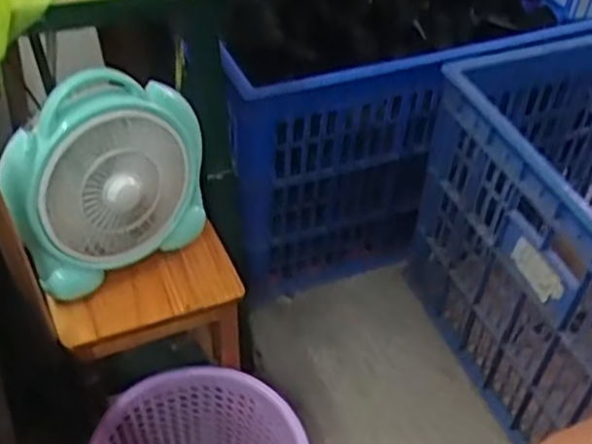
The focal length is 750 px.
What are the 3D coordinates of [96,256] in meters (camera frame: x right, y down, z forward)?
(-0.237, 0.042, 0.883)

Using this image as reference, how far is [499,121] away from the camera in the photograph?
1.054m

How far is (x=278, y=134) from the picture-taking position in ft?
3.782

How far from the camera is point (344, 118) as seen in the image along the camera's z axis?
1186 mm

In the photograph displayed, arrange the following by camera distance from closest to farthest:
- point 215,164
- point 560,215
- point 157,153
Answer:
point 157,153 → point 560,215 → point 215,164

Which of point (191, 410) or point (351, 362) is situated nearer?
point (191, 410)

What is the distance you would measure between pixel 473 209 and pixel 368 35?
0.431 metres

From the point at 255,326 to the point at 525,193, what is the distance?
544 millimetres

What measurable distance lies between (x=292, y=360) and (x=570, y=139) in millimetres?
660

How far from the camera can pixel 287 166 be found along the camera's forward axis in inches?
48.00

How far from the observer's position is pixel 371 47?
1.449m

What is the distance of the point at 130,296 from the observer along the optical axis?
0.887 metres

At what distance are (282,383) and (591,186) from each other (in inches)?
29.43

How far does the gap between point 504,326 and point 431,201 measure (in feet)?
0.851

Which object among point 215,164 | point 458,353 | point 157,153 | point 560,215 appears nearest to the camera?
point 157,153

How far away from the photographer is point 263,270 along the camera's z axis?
139.8 centimetres

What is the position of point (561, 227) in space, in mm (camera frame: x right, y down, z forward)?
(346, 8, 980)

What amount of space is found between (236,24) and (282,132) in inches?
12.40

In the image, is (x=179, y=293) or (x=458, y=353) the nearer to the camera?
(x=179, y=293)

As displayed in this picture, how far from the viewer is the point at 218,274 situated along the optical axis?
3.018ft

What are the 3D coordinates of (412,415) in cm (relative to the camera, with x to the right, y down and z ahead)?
(19.7, 32.6, 125.6)

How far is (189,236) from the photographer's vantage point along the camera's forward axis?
0.932 meters

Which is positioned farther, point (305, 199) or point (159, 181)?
point (305, 199)
